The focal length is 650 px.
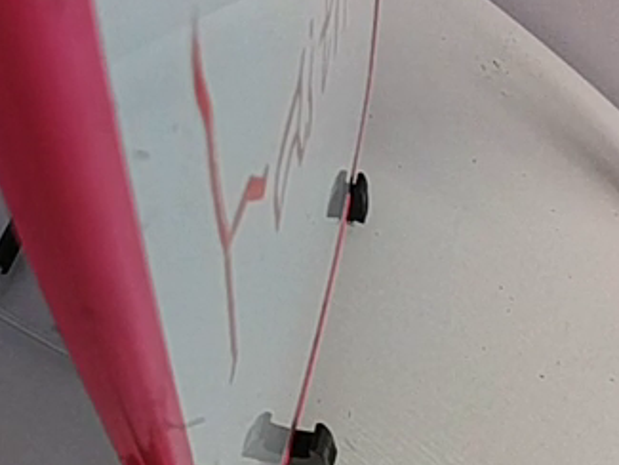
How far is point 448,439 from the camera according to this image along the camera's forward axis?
33.5cm

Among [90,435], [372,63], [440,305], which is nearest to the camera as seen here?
[90,435]

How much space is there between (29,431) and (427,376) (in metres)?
0.210

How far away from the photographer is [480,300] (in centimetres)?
40.6

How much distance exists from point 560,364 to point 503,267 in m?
0.077

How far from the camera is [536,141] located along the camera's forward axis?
55.2 cm

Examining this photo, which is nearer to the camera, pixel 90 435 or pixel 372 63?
pixel 90 435

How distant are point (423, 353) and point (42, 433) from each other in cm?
20.9

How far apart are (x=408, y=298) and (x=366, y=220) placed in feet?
0.173

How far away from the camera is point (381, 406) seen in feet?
1.078

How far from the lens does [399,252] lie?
0.395m

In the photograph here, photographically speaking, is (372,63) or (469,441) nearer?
(469,441)

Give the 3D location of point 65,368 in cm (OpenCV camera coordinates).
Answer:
(-10.3, 6.1, 26.3)

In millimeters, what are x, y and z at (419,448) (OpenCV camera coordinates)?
(60, 112, 324)

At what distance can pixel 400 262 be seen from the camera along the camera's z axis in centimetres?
39.1

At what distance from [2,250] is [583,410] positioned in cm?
36.1

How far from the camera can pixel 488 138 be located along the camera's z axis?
0.518m

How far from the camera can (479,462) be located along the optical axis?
0.337 meters

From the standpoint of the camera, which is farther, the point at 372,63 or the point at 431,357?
the point at 372,63

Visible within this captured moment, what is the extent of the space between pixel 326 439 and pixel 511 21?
0.571 meters

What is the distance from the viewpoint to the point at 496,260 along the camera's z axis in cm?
43.6

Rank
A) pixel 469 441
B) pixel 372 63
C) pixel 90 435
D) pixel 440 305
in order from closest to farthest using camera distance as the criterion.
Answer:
pixel 90 435
pixel 469 441
pixel 440 305
pixel 372 63

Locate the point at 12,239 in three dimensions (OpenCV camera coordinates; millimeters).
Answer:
(-137, 5, 279)
